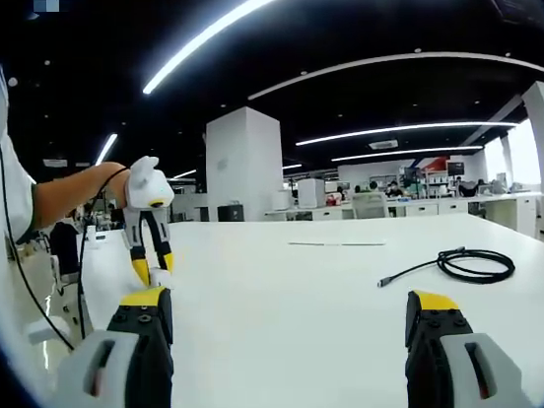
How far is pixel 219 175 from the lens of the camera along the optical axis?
3.723 metres

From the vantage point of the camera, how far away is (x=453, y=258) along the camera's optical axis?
26.7cm

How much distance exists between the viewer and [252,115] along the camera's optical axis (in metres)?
3.525

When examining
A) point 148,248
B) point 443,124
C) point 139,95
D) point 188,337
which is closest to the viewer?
point 188,337

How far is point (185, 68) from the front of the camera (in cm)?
224.0

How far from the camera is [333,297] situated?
0.852 feet

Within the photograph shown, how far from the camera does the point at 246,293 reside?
0.999 feet

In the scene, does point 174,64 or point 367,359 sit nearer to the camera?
point 367,359

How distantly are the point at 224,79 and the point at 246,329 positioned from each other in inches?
127.63

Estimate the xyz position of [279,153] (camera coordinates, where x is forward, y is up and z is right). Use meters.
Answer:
(4.098, 1.020, 0.142)

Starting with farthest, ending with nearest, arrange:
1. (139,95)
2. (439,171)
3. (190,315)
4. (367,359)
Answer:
(439,171) > (139,95) > (190,315) > (367,359)

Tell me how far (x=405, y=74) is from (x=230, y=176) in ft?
11.326

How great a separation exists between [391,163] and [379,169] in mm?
382

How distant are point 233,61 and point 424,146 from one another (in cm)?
516.5

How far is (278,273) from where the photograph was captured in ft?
1.267

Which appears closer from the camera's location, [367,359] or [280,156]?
[367,359]

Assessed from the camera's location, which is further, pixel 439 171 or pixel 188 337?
pixel 439 171

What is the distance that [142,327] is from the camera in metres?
0.067

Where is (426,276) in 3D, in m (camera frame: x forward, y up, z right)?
(0.249, -0.117, 0.243)

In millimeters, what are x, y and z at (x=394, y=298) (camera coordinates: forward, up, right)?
(217, -124, 157)

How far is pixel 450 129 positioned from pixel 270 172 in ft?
16.048

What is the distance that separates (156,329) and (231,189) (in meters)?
3.574

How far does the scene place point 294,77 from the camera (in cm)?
270.4
